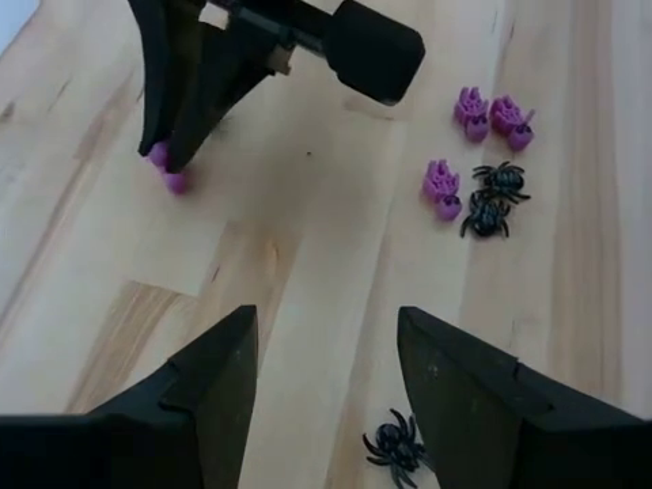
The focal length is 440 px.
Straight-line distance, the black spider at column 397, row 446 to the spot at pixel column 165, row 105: 19.2 cm.
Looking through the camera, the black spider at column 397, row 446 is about 20.1 cm away.
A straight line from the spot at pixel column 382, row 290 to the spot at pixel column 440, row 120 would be 11.7 cm long.
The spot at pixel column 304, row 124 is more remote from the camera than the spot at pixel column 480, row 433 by 20.3 cm.
